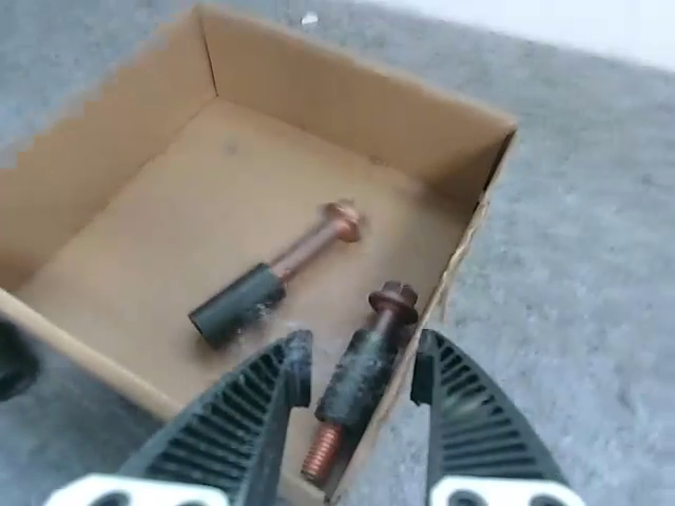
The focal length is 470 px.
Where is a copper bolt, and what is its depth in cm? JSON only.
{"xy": [341, 221], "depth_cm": 21.0}
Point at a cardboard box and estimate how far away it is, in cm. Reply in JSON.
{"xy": [188, 168], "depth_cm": 23.3}
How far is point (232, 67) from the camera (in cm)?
24.1
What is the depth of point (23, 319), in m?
0.136
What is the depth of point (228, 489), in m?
0.078
